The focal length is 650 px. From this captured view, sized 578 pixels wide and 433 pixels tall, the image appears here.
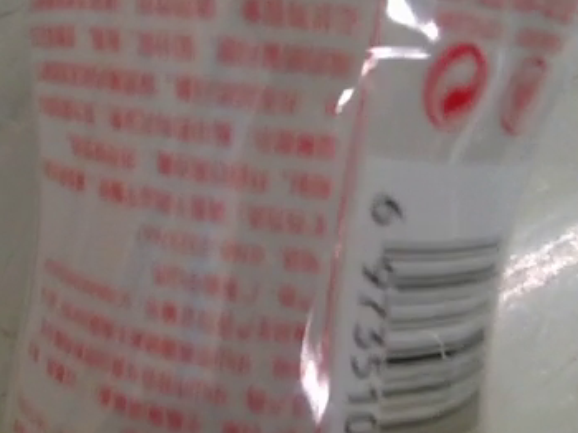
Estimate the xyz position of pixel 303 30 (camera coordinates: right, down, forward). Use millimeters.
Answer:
(1, -18, 62)

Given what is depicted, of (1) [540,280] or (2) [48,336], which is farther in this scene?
(1) [540,280]

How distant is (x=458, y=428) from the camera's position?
0.071 m

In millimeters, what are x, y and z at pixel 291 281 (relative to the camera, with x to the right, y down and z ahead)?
(0, 6, 61)

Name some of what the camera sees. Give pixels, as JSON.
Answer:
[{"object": "clear bottle", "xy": [202, 237]}]

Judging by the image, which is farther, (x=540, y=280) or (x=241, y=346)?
(x=540, y=280)

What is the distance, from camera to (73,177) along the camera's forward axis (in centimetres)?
6.5

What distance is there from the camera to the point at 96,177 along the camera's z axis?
0.063 meters

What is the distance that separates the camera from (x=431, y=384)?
67 mm

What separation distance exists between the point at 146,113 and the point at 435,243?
32 millimetres

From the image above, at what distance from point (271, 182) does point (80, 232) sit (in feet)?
0.066

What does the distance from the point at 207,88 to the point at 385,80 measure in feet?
0.058

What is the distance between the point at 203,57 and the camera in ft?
0.200

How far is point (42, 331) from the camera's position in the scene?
0.219 feet

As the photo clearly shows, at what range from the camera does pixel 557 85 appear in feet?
0.347

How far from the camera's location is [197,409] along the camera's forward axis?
60mm
